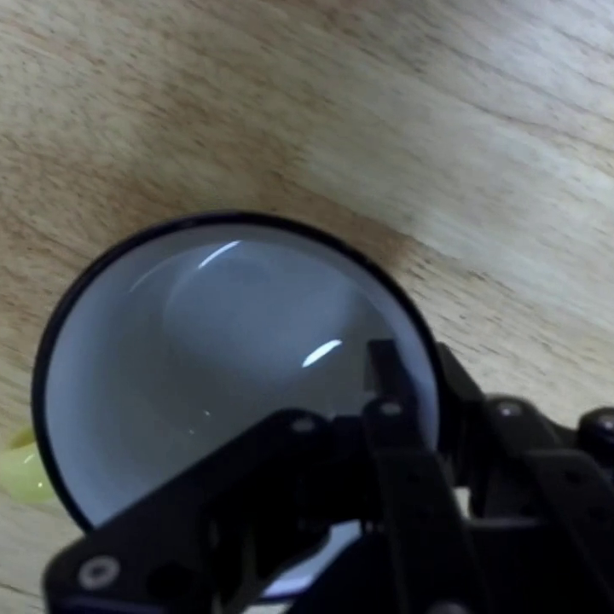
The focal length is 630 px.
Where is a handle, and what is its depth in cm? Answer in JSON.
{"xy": [25, 472], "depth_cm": 23.9}
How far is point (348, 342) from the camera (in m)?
0.220
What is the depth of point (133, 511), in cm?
9.6
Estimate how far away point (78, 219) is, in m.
0.228
